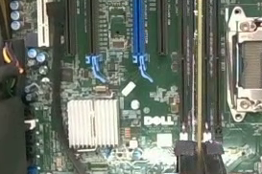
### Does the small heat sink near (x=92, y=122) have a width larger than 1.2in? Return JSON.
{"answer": true}

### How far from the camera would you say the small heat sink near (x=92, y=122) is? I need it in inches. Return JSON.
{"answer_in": 13.3}

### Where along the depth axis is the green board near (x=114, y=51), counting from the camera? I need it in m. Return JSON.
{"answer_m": 0.340}

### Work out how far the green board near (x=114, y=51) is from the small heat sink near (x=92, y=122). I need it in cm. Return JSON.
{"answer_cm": 6.6}

